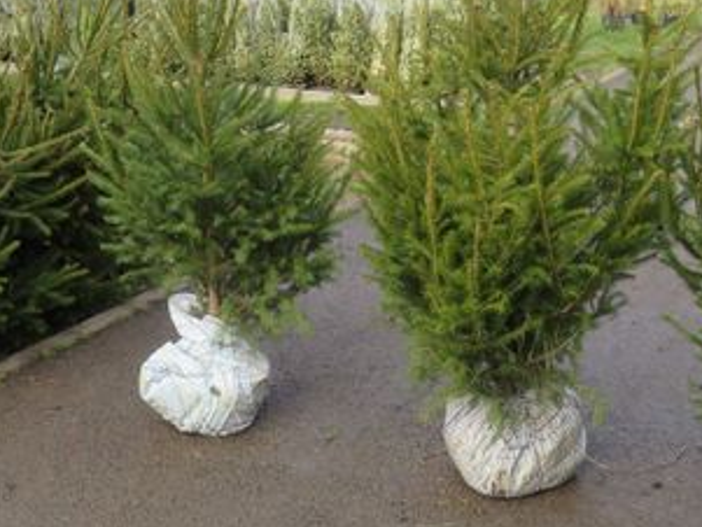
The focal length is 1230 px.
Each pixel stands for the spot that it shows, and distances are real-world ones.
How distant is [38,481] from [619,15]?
11.2 m

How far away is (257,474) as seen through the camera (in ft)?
13.7

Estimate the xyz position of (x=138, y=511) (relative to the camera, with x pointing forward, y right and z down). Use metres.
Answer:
(3.94, -0.68, 0.79)

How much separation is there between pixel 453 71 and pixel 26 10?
243 centimetres

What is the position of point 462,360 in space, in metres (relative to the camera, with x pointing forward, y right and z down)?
(3.66, 0.33, 0.28)

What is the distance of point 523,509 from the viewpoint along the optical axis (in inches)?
154

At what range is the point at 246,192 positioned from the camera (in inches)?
164

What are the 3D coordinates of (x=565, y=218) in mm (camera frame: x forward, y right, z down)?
(3439, 592, -128)

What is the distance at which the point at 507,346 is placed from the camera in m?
3.66

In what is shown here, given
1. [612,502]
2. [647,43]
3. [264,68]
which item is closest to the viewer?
[647,43]

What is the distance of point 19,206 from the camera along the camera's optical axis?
16.1 feet

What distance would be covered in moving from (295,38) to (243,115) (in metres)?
6.89

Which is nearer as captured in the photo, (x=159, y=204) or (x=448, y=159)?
(x=448, y=159)

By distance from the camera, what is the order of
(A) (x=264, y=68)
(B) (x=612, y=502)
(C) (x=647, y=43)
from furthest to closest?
(A) (x=264, y=68) > (B) (x=612, y=502) > (C) (x=647, y=43)

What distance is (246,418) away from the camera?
4.47 m

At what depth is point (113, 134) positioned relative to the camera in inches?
189

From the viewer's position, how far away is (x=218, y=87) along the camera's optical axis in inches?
163

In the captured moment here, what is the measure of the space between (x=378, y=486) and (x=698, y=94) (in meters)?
1.60

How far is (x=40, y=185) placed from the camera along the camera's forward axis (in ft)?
16.7

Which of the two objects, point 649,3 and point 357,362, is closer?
point 649,3

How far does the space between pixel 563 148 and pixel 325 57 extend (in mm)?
7657

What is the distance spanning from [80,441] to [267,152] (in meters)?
1.25

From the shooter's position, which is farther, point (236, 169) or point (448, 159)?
point (236, 169)
